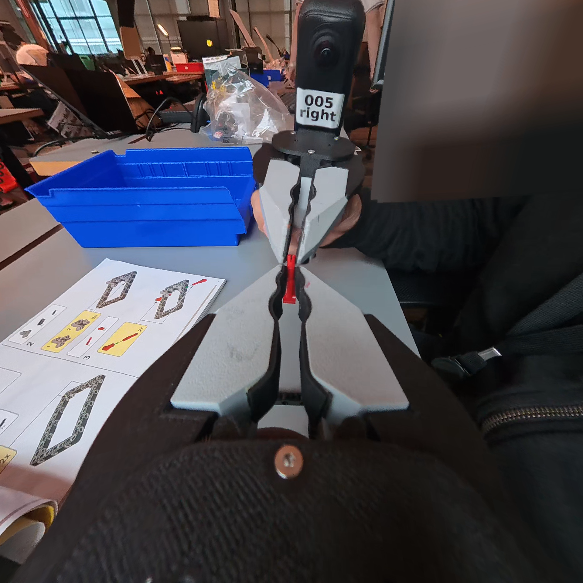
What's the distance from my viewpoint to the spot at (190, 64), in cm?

Around 406.9 cm.

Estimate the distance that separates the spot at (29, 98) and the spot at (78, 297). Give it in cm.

Around 555.2 cm.

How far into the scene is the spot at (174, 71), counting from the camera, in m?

Around 4.185 m.

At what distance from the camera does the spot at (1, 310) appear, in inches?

Around 12.1 in.

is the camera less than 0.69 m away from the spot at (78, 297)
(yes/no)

Yes.

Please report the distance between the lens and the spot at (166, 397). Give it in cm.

Around 6.6 cm.

